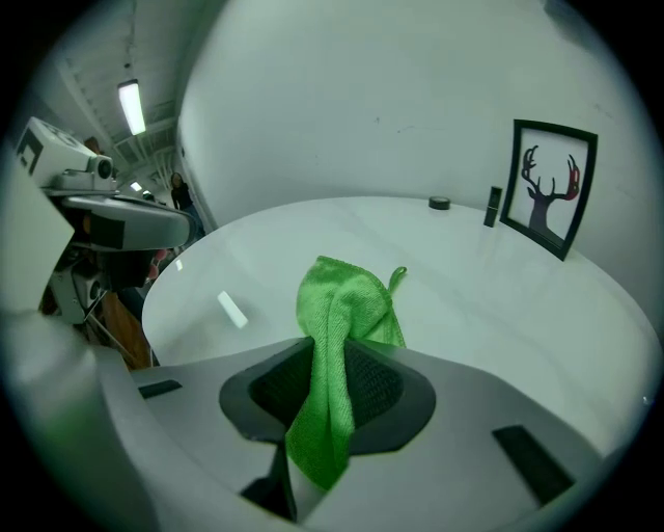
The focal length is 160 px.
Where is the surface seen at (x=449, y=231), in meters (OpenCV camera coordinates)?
(0.201, -0.057, 0.229)

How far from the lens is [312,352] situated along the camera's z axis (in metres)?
0.101

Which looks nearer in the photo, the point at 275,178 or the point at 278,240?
the point at 278,240

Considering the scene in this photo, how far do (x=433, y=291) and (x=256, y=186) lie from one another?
0.950 meters

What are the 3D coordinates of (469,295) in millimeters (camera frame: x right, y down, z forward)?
(139, 32, 128)

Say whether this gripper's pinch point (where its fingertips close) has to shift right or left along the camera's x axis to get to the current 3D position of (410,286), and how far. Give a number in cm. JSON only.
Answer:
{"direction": "right", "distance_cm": 9.0}

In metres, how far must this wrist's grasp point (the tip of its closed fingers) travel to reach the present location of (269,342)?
0.061

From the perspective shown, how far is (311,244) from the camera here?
0.268m

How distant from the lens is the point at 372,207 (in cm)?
36.9

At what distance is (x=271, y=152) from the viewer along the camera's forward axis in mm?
609

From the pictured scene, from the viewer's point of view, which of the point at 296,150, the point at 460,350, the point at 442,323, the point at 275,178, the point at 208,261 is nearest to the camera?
the point at 460,350

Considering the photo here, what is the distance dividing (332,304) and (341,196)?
1.678 feet

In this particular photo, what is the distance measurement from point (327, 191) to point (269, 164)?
0.369 meters

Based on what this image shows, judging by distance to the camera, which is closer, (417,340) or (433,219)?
(417,340)

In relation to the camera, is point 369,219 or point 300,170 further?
point 300,170

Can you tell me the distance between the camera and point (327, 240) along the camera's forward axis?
0.883 feet

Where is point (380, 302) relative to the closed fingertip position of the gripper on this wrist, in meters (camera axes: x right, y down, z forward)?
(0.043, -0.024, 0.008)

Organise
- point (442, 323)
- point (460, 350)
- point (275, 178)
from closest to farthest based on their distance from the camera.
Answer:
1. point (460, 350)
2. point (442, 323)
3. point (275, 178)

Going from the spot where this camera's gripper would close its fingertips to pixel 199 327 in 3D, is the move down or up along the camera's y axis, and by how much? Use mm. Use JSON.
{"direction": "down", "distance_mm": 26}

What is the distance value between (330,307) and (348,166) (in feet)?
1.629

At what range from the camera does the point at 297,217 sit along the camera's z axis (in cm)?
40.7

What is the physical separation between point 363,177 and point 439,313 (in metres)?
0.459

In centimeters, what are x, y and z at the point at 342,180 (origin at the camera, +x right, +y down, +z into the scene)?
(3.6, -29.0, 50.2)

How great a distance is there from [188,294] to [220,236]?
282 millimetres

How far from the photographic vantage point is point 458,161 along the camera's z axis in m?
0.272

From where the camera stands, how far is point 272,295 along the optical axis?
0.182 meters

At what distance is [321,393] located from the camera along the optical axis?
0.310 ft
